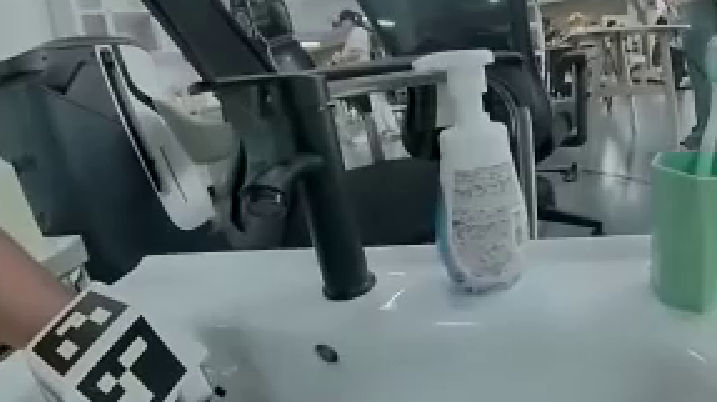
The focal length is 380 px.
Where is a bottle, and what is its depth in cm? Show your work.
Location: (478, 205)
Edge pixels: (459, 53), (489, 288)
Span in pixels = √((489 - 459)² + (288 - 53)²) = 237 px
Physical span ≈ 15.7 cm
Distance = focal length · physical span / span in pixels = 380 · 15.7 / 237 = 25.2 cm
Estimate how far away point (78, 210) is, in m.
1.005
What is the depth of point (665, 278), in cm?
21.6
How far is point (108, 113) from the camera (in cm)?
106.3
